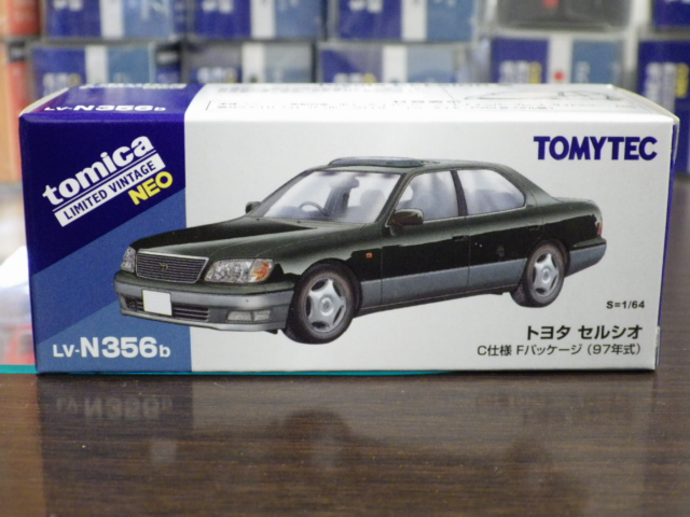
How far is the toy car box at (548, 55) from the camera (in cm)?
41.2
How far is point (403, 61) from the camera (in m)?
0.373
